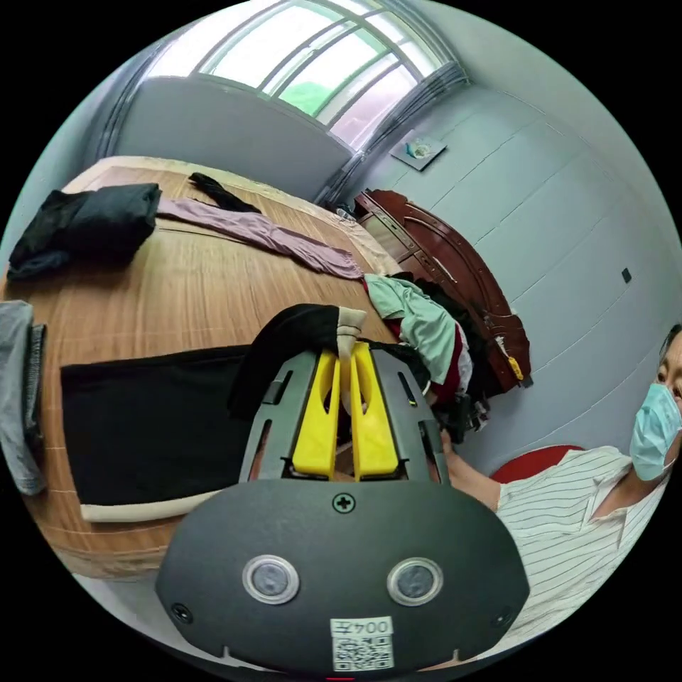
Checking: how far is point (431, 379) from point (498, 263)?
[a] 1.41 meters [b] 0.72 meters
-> [a] 1.41 meters
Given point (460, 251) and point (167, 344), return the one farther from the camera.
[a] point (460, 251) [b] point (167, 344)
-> [a] point (460, 251)
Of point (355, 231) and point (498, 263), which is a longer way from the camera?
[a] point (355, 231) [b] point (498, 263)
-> [a] point (355, 231)
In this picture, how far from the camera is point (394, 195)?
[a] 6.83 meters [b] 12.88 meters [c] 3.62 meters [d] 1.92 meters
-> [d] 1.92 meters
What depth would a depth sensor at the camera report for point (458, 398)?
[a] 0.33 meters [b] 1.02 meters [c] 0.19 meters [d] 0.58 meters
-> [b] 1.02 meters
